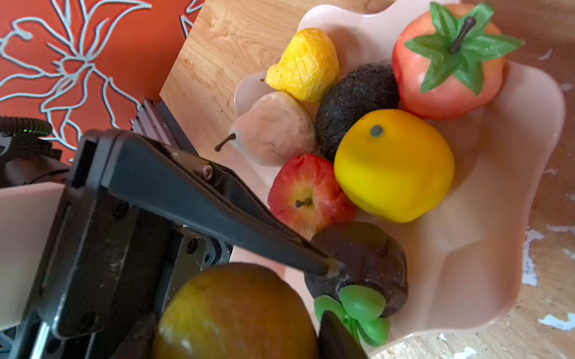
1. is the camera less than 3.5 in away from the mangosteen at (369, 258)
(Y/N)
N
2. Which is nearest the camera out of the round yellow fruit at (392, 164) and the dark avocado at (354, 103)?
round yellow fruit
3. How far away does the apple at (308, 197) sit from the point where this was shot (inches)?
9.1
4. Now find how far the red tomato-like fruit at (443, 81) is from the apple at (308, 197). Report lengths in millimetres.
109
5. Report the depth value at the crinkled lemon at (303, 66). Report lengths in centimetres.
24.0
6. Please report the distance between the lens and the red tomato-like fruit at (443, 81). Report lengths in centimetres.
17.0
